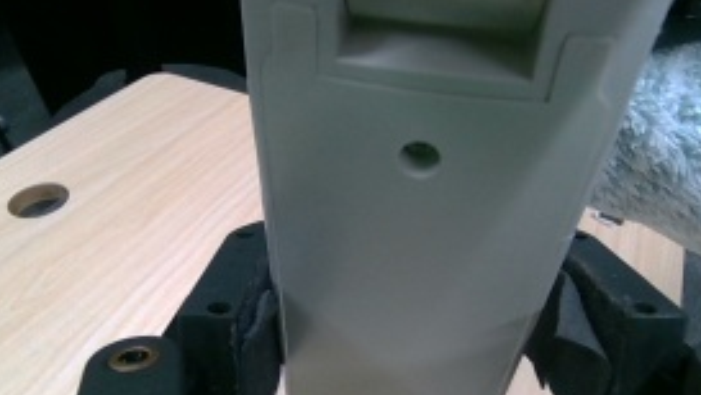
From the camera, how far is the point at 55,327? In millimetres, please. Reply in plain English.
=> The point at 55,327 lies at roughly 380 mm from the camera.
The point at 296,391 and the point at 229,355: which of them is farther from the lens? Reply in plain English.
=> Of the point at 296,391 and the point at 229,355, the one with the larger depth is the point at 296,391.
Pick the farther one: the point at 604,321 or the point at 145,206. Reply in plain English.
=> When the point at 604,321 and the point at 145,206 are compared by camera distance, the farther is the point at 145,206.
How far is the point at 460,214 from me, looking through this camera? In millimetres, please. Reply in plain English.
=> The point at 460,214 sits 69 mm from the camera.
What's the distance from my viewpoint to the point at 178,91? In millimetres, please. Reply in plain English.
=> From where the picture was taken, the point at 178,91 is about 647 mm away.
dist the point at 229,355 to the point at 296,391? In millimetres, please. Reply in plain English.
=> Taking depth into account, the point at 229,355 and the point at 296,391 are 29 mm apart.
